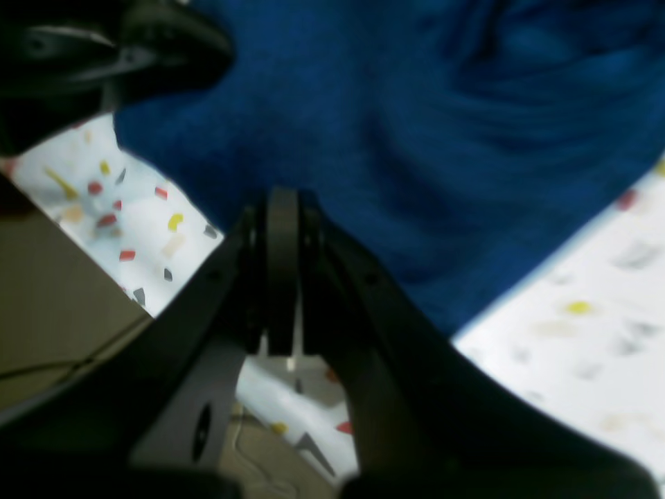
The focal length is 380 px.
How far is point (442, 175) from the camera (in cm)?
17.2
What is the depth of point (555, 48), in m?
0.157
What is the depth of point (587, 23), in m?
0.152
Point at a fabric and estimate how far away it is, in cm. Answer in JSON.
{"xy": [469, 118], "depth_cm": 16.8}
